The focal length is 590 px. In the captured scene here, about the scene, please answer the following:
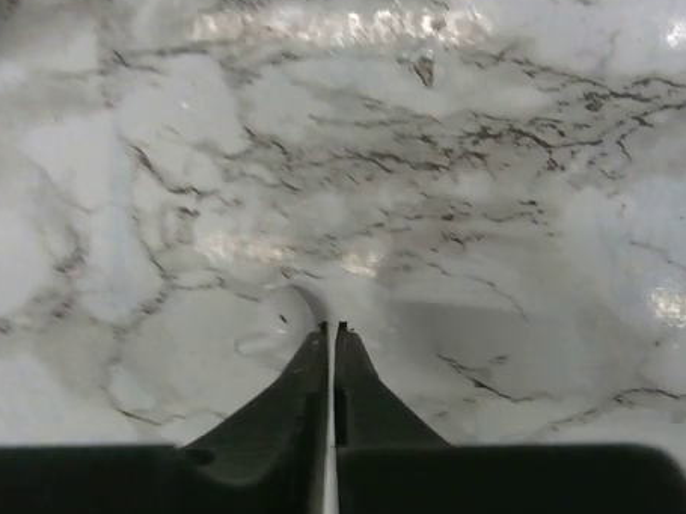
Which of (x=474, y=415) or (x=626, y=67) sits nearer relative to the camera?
(x=626, y=67)

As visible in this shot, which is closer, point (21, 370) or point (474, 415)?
point (474, 415)

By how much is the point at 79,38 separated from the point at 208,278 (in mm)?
83

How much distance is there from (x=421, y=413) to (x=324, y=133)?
87 mm

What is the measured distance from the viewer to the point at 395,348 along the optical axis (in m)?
0.175

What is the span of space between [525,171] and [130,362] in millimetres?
149

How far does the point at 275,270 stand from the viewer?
7.14 inches

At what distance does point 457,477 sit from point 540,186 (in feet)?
0.419

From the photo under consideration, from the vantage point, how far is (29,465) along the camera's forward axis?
34 millimetres

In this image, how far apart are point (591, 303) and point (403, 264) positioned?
5.1 centimetres

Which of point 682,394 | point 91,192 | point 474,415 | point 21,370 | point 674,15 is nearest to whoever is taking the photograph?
point 674,15

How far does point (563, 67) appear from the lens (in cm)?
14.0

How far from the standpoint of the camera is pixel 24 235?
212mm

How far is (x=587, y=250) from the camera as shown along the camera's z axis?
14.9cm

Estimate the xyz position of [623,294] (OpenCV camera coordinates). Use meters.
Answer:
(0.072, 0.010, 0.149)

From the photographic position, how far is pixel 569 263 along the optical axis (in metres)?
0.151

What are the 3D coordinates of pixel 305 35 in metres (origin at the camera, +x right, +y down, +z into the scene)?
(-0.010, -0.059, 0.159)

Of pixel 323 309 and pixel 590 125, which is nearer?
pixel 590 125

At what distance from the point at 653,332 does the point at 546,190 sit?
4.6 centimetres

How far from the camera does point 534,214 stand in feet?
0.495

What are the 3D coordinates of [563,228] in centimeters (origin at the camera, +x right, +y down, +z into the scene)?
(5.6, -0.7, 15.0)

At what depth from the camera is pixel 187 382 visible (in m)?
0.205

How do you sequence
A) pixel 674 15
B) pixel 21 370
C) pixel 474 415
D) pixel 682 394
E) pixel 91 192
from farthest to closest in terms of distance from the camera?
1. pixel 21 370
2. pixel 91 192
3. pixel 474 415
4. pixel 682 394
5. pixel 674 15
